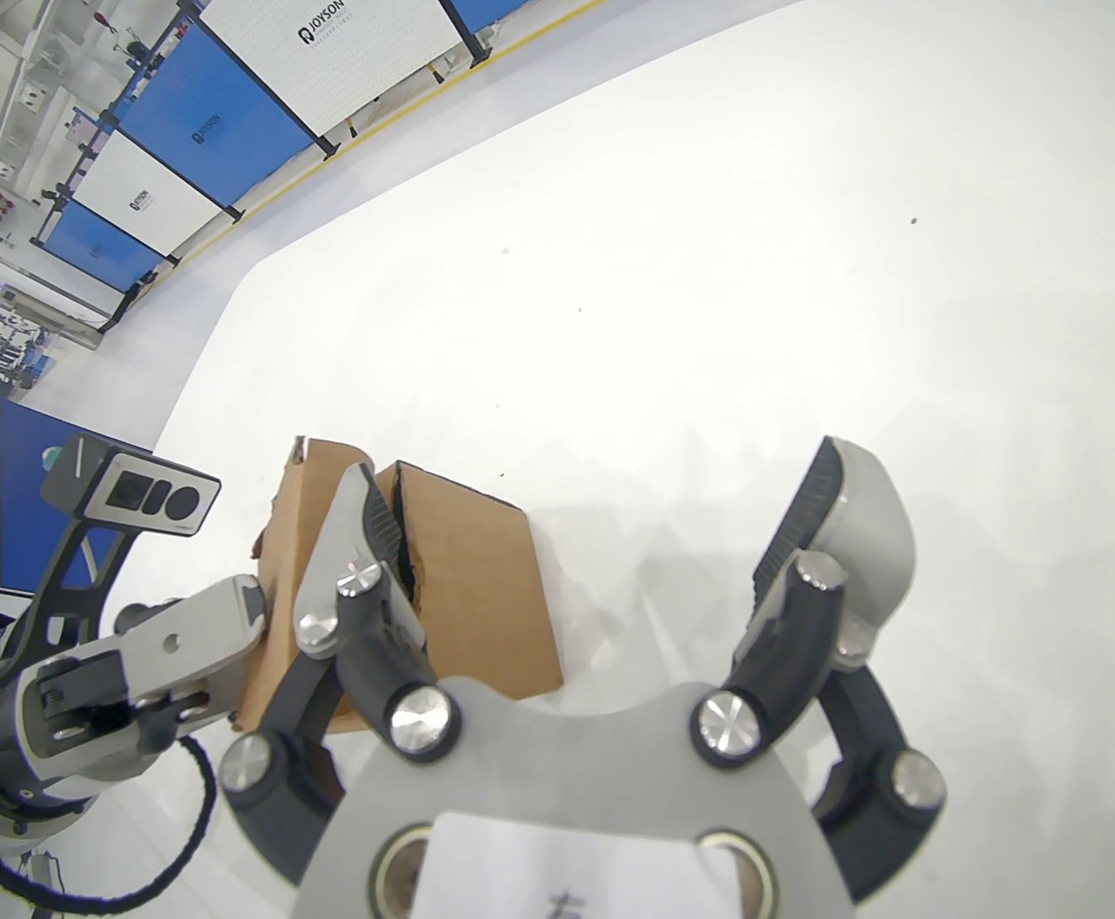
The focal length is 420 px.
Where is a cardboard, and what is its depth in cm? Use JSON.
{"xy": [501, 620], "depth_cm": 14.8}
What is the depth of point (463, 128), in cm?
222.7
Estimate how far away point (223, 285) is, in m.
2.997
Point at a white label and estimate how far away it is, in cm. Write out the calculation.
Location: (493, 869)
Edge pixels: (422, 865), (733, 865)
Apparent span = 733 - 422 = 311 px
Physical span: about 3.5 cm
Depth = focal length * physical span / apparent span = 420 * 3.5 / 311 = 4.7 cm
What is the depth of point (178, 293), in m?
3.538
